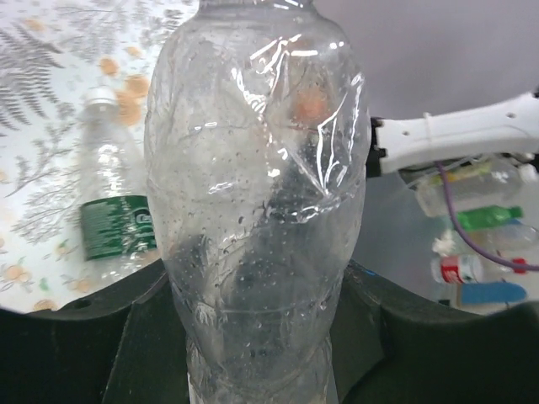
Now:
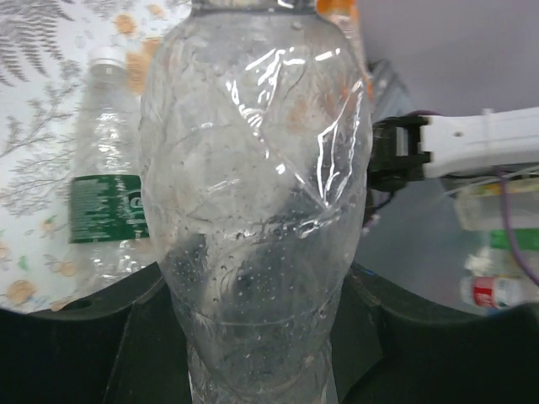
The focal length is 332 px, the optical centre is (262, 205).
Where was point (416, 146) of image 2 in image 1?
[373, 144]
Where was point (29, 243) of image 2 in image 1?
[47, 266]
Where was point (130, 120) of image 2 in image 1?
[126, 149]
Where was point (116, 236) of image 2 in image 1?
[127, 250]
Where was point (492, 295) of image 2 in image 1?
[458, 271]
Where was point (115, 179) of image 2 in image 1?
[121, 200]
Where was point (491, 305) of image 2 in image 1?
[459, 280]
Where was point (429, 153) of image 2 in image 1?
[384, 149]
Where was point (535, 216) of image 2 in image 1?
[483, 197]
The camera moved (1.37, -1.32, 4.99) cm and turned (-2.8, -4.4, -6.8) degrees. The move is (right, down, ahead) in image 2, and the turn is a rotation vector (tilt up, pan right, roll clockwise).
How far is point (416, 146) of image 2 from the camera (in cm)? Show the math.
Same point in image 1: (373, 144)
Lens distortion: small
Corrected for the turn = (373, 144) rotated by (2.8, 4.4, 6.8) degrees = (411, 141)
Parallax in x = 411 - 416 = -5 px, too small to triangulate
Depth ≈ 38.6 cm
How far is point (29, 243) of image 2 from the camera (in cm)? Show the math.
Same point in image 1: (47, 266)
Lens distortion: small
Corrected for the turn = (47, 266) rotated by (2.8, 4.4, 6.8) degrees = (78, 224)
Parallax in x = 78 - 29 = 49 px
Pixels from centre = 78 - 262 = -184 px
Depth = (focal length * move right - pixels from centre * move ahead) / parallax = (332 * 1.37 - (-184) * 4.99) / 49 = (454.84 - (-918.16)) / 49 = 1373 / 49 = 28.0 cm
